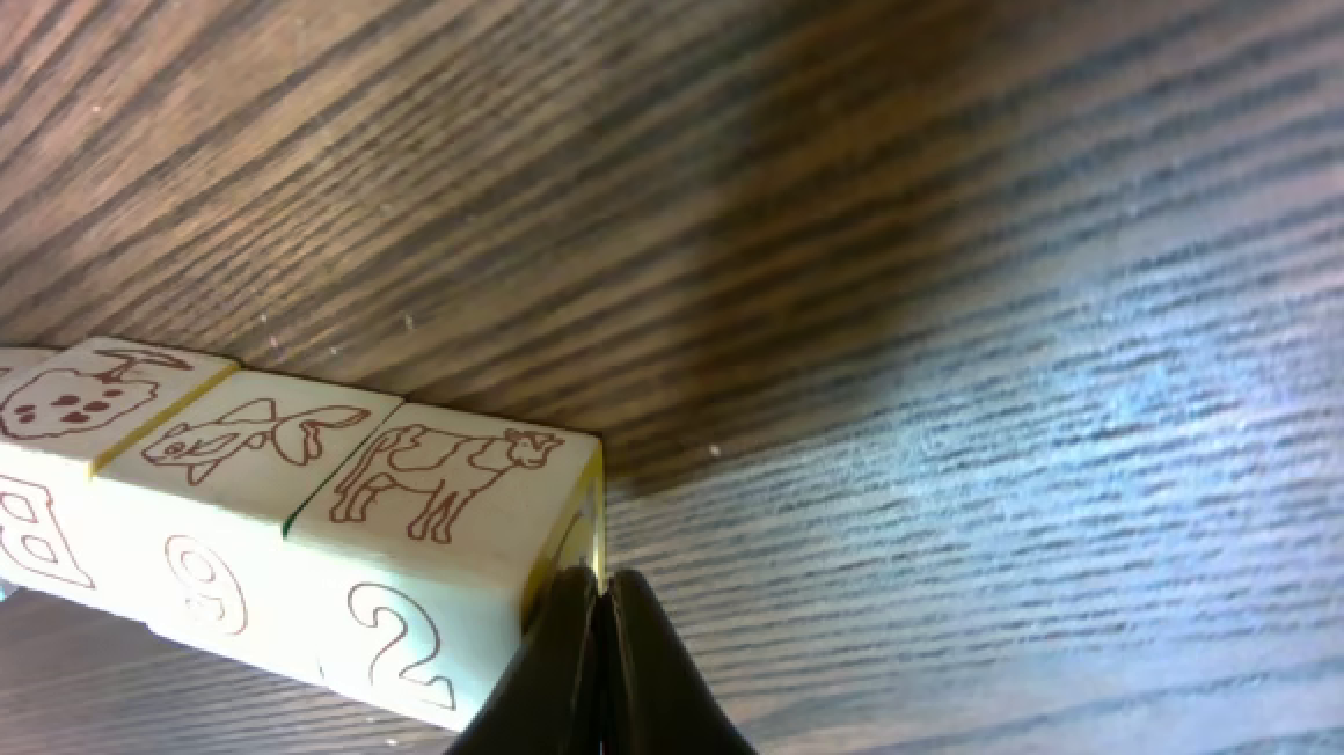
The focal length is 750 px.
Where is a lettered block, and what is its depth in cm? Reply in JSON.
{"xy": [429, 543], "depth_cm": 8.7}
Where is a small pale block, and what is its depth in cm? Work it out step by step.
Location: (214, 480)
Endpoints: (189, 643), (265, 373)
Apparent span = √((265 − 189)² + (643 − 373)²) = 280 px
Actual span ≈ 3.9 cm
Distance = focal length × actual span / apparent span = 750 × 3.9 / 280 = 10.4 cm
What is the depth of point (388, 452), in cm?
10.1
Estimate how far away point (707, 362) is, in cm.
9.3
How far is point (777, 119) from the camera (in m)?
0.078
